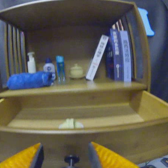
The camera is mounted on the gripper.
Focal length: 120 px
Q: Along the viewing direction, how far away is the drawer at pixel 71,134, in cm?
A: 17.5
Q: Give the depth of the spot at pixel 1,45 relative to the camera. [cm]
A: 64.0
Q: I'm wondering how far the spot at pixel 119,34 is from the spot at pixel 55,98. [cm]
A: 41.3
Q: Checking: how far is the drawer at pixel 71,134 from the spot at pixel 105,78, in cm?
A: 46.5
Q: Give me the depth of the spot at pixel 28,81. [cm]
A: 40.5
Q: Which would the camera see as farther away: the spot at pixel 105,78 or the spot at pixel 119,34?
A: spot at pixel 105,78
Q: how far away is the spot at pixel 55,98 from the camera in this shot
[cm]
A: 49.1
